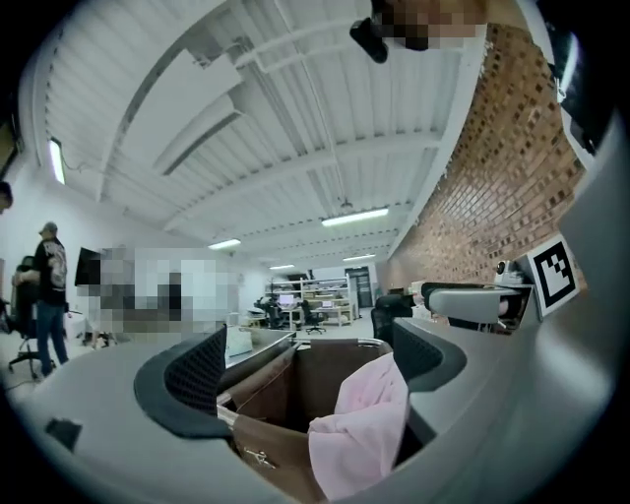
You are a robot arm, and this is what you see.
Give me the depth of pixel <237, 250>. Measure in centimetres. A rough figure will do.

489 cm

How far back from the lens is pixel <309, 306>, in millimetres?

5240 mm

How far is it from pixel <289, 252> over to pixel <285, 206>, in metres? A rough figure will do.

2.43 m

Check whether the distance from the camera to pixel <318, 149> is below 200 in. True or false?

True

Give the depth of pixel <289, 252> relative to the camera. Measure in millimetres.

5090 mm

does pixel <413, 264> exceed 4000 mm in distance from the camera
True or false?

False

